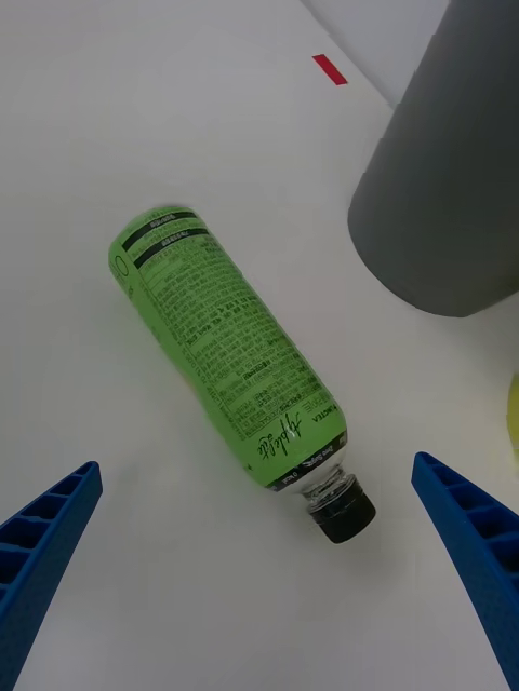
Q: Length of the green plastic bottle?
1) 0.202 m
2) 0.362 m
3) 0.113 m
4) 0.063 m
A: 1
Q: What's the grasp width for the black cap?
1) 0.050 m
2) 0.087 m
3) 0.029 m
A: 3
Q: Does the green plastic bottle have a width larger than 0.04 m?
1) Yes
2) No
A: 1
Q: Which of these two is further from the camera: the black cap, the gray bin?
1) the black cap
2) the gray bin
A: 2
